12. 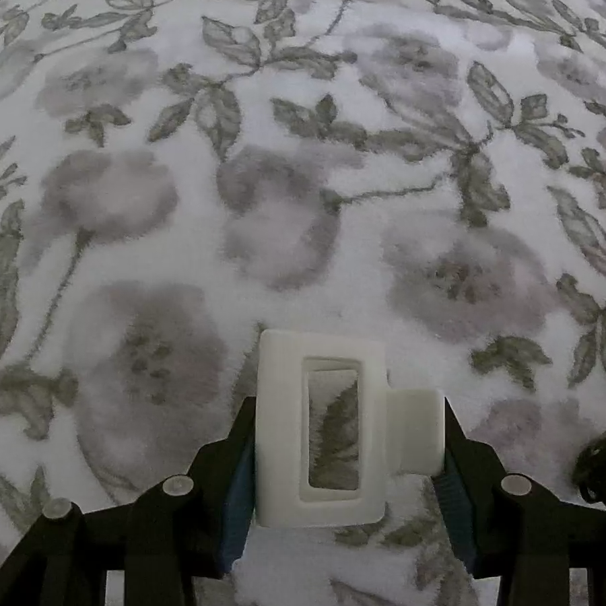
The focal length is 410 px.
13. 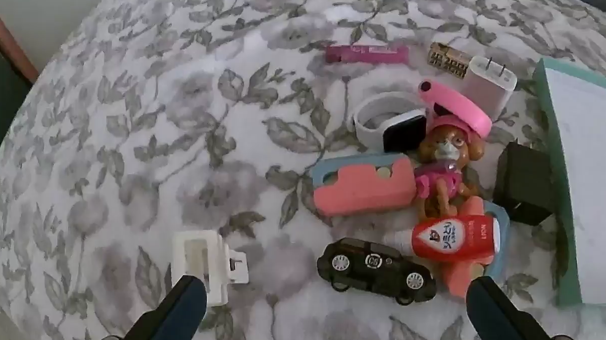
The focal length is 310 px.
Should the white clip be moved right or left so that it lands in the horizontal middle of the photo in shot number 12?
left
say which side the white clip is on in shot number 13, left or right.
left
